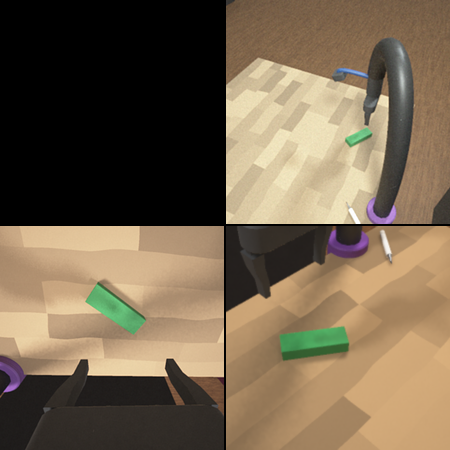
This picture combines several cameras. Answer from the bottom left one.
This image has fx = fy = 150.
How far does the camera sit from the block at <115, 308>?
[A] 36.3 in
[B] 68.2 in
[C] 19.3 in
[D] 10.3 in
[D]
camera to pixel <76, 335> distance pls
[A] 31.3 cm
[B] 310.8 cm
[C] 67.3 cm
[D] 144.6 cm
[A]
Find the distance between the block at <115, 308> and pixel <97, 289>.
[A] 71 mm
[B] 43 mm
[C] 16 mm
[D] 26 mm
[B]
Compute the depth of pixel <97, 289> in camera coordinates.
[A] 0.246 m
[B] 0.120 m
[A]
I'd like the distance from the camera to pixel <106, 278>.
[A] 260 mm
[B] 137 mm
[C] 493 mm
[A]
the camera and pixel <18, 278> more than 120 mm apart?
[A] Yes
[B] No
[A]
